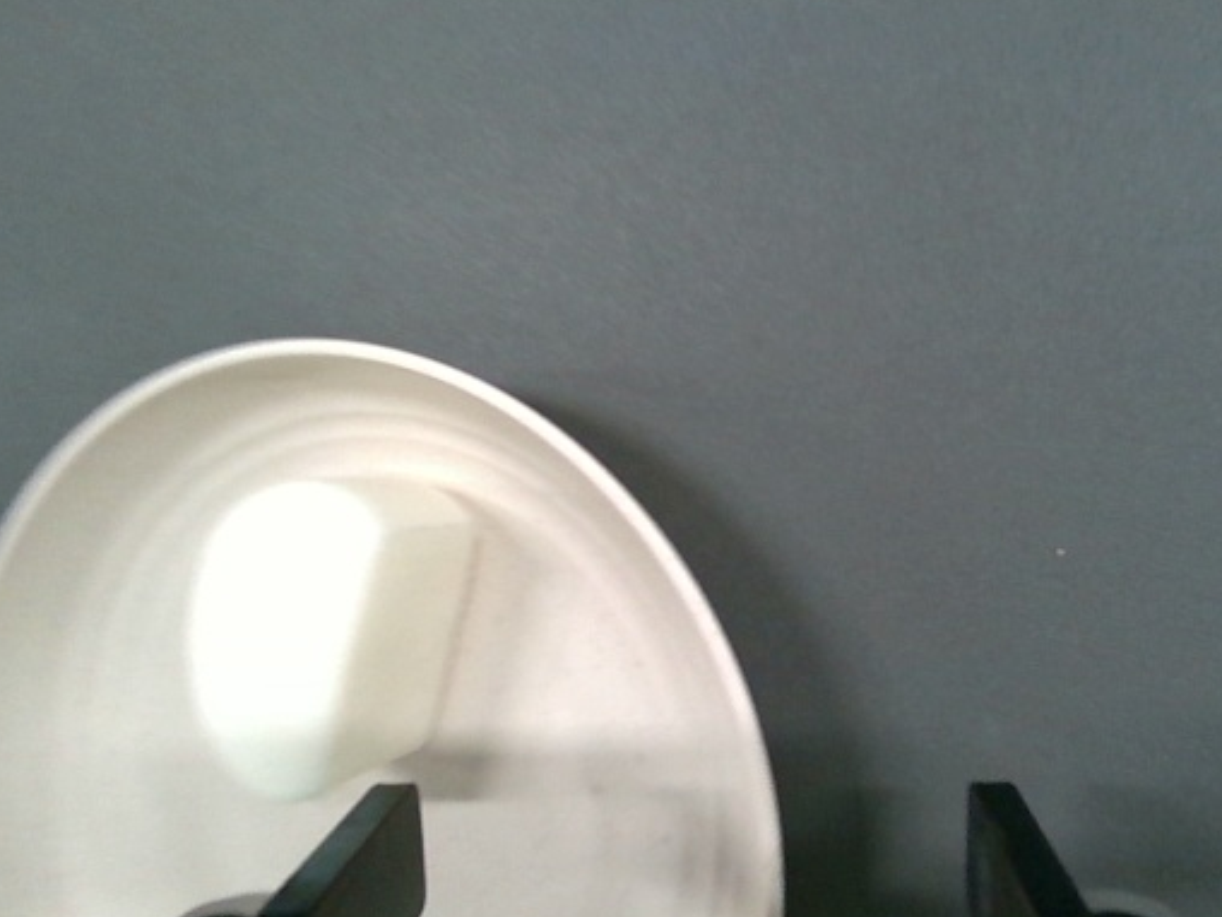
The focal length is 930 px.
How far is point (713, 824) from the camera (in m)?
0.175
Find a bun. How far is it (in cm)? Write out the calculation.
Position in the image: (323, 634)
Edges: (320, 792), (337, 482)
Apparent span = sqrt((337 - 320)^2 + (792 - 482)^2) = 310 px
Real span ≈ 5.8 cm
Depth = focal length * real span / apparent span = 930 * 5.8 / 310 = 17.4 cm
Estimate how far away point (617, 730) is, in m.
0.185
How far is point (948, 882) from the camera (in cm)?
18.2
